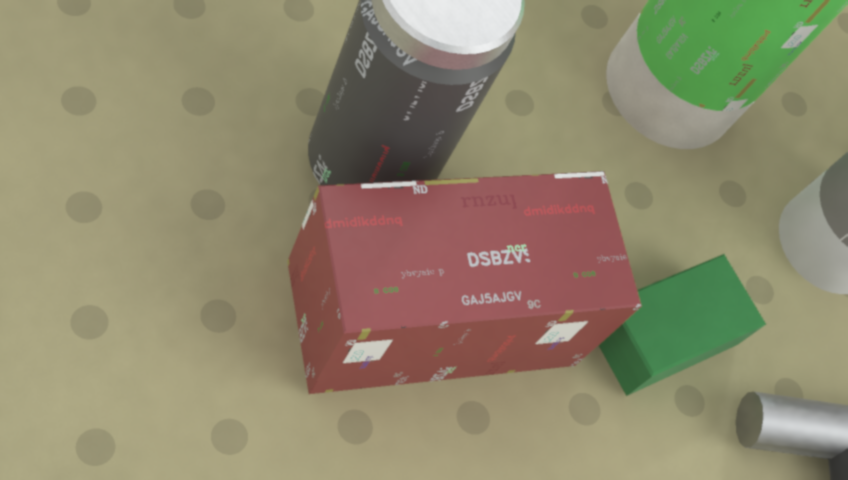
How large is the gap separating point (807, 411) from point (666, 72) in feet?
0.585

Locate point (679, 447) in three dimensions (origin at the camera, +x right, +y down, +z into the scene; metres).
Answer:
(0.121, 0.098, 0.581)

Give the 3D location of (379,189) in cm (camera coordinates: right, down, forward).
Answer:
(-1.8, -2.1, 50.7)

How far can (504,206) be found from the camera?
0.519 m

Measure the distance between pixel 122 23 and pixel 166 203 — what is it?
0.326ft

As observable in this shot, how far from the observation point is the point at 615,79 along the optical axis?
653 millimetres

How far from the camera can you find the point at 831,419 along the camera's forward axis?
0.578 m

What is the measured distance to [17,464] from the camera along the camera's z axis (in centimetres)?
49.8

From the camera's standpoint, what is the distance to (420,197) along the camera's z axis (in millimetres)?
510

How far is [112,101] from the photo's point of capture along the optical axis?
579 millimetres

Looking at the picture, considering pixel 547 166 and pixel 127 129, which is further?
pixel 547 166

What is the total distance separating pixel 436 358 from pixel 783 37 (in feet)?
0.716

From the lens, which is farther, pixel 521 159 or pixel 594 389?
pixel 521 159

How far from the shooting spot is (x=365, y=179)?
1.821ft

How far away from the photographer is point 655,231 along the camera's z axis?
2.066ft

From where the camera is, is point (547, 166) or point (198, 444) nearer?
point (198, 444)

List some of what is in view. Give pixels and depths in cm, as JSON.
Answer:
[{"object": "block", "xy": [681, 324], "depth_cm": 57.3}]

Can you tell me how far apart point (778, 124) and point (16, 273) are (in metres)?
0.410
